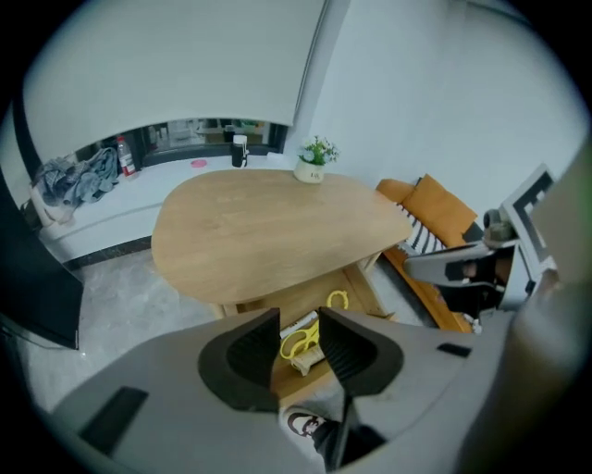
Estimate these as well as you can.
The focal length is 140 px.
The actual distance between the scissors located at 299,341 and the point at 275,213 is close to 31.4 cm.
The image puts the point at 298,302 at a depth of 33.0 cm.
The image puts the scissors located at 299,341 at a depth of 26.9 cm.
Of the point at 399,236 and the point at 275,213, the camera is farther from the point at 399,236.
